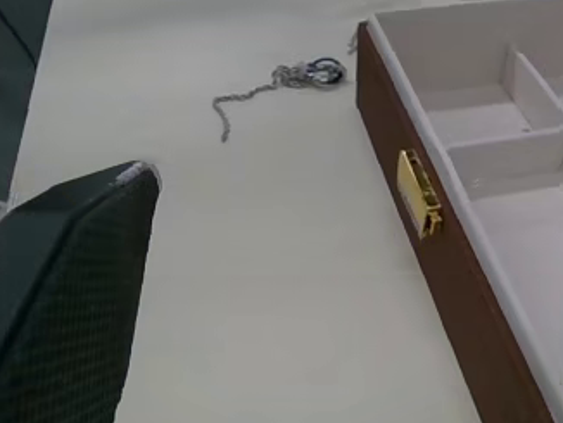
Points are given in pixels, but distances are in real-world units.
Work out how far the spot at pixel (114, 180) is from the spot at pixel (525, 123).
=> Roughly 287 millimeters
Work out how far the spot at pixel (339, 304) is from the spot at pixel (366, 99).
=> Roughly 112 millimeters
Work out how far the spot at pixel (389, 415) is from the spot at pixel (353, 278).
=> Roughly 60 millimeters
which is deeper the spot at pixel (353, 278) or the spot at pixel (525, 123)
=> The spot at pixel (525, 123)
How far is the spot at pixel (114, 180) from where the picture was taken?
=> Roughly 91 millimeters
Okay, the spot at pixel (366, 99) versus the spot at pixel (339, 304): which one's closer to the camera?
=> The spot at pixel (339, 304)
